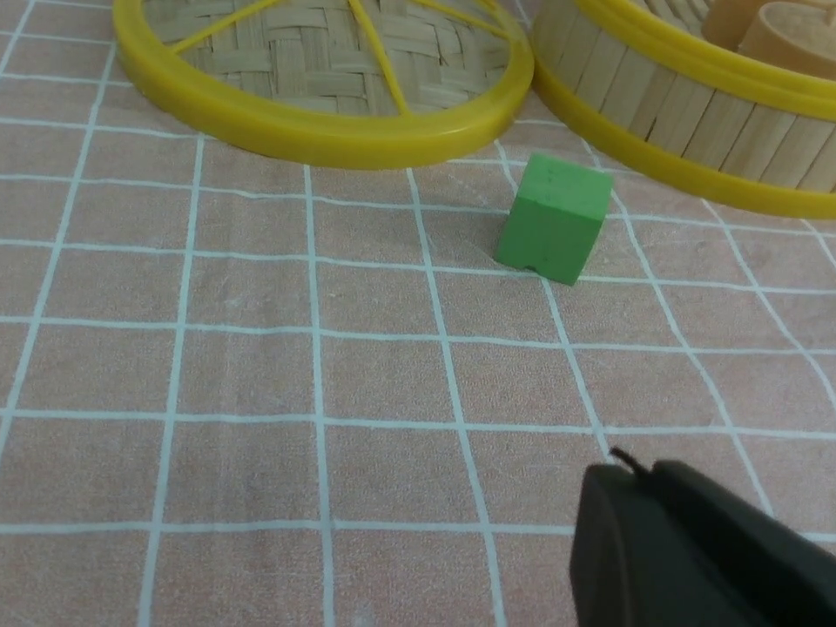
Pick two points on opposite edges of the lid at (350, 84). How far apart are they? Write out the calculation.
Actual size ≈ 19.1 cm
Opposite edges: (134, 84), (529, 84)
Size in the image = 529 - 134 = 395 px
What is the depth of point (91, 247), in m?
0.289
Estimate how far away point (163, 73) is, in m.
0.346
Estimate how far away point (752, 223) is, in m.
0.363
